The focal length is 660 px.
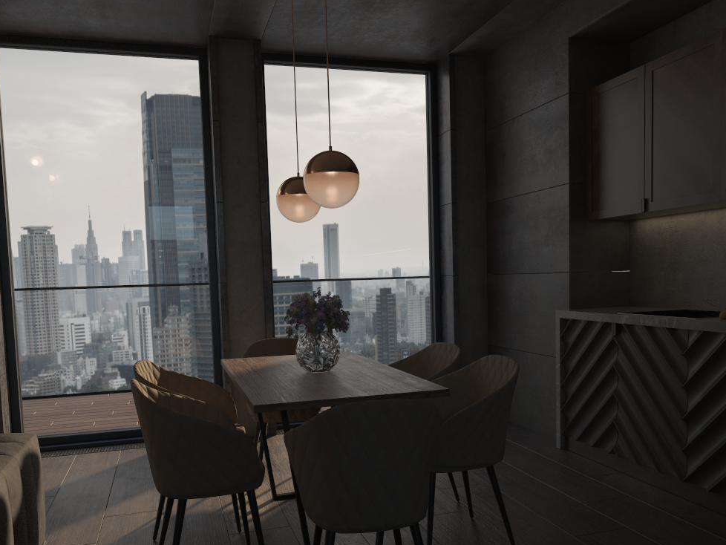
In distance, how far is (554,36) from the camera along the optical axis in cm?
464

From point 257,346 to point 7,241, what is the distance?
209cm

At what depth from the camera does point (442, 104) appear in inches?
222

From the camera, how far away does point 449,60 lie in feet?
18.1

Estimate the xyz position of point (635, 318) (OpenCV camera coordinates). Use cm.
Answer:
(153, 26, 369)

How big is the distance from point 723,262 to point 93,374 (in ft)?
14.4

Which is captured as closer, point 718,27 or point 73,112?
point 718,27

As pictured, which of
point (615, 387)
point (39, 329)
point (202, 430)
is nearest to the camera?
point (202, 430)

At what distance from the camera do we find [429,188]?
18.9 feet

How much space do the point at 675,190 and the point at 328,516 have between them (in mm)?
2812

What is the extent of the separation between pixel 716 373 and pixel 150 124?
420 cm

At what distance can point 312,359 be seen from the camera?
3.04 meters

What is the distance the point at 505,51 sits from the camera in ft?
17.4

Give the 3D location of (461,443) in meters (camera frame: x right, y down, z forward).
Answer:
(0.41, 0.71, 2.68)

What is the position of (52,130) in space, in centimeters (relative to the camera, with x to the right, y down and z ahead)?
(-228, -104, 492)

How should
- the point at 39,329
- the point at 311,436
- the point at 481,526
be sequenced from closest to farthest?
the point at 311,436 → the point at 481,526 → the point at 39,329

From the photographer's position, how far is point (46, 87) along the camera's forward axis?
4.92m

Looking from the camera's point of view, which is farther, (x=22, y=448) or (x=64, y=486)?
(x=64, y=486)

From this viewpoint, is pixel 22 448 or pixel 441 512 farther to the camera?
pixel 441 512

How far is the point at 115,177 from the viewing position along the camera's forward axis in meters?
5.03

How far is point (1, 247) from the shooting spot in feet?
15.6

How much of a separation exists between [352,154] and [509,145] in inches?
50.3

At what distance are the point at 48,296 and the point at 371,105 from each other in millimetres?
2971
